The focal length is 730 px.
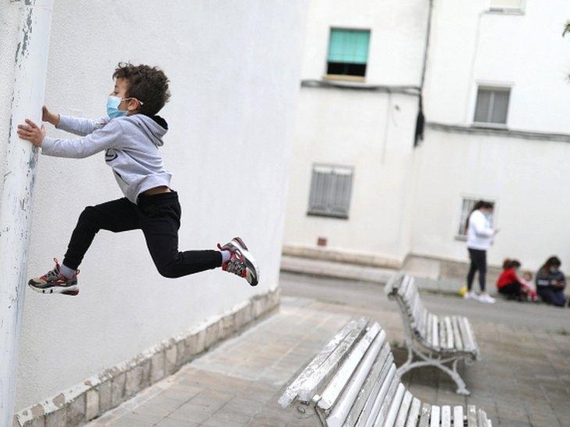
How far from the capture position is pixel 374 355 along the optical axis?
3.52 metres

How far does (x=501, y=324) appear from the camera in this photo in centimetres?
1054

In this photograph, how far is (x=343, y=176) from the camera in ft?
56.9

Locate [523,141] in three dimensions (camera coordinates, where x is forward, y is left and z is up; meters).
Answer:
(19.67, -6.32, 1.92)

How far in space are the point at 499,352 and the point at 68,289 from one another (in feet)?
20.1

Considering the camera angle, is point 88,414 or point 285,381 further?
point 285,381

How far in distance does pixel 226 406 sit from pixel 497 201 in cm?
1614

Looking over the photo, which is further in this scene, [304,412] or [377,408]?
[377,408]

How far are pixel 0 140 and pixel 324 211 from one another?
14.4 m

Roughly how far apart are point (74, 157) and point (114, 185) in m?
1.40

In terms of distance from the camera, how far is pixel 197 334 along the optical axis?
20.1 feet

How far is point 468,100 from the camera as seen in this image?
1994cm

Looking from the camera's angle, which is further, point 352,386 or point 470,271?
point 470,271

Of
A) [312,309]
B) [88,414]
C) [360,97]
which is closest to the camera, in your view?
[88,414]

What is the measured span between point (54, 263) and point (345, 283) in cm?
1103

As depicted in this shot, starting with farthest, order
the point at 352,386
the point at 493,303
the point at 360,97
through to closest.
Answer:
the point at 360,97 > the point at 493,303 > the point at 352,386

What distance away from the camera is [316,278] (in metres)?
15.0

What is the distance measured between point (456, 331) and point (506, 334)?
3.10 metres

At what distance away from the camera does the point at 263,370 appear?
6173 mm

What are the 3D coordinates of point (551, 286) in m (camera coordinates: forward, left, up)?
(13.76, -4.93, -1.36)

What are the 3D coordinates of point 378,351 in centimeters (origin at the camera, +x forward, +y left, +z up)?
(367, -46, -69)

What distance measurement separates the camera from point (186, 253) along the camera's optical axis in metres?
3.58

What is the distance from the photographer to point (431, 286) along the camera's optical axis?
14.8m
